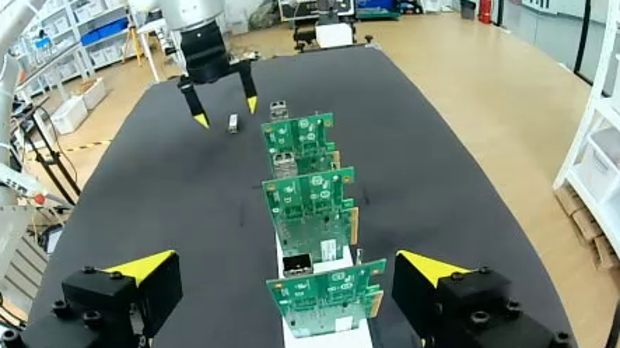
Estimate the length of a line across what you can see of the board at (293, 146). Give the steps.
Real size ≈ 5.7 cm
Endpoints: (267, 152), (326, 141)
Size in the image = √((326 − 267)² + (152 − 141)²) = 60 px
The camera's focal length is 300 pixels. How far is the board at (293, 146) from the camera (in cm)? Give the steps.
Depth = focal length × real size / size in the image = 300 × 5.7 / 60 = 28.5 cm
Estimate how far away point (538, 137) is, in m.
1.410
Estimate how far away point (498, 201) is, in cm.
32.0
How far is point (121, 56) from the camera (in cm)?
395.0
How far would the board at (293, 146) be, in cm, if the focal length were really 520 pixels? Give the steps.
Depth = focal length × real size / size in the image = 520 × 5.7 / 60 = 49.4 cm
